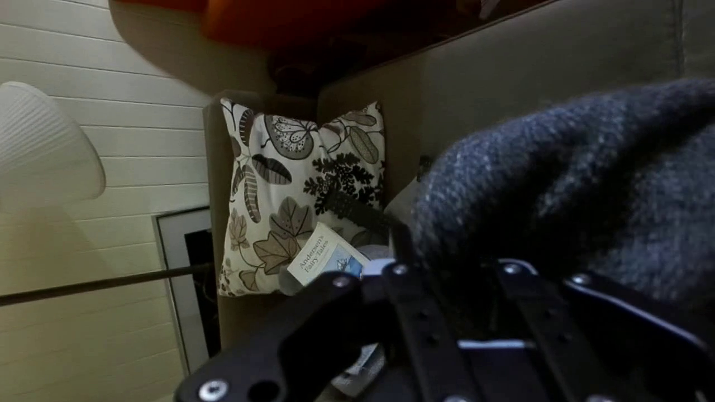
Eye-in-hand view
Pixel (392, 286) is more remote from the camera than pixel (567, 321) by 0.022 m.
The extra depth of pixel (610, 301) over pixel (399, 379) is 0.024 m.
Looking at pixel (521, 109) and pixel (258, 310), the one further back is pixel (258, 310).
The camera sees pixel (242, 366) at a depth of 0.087 m.
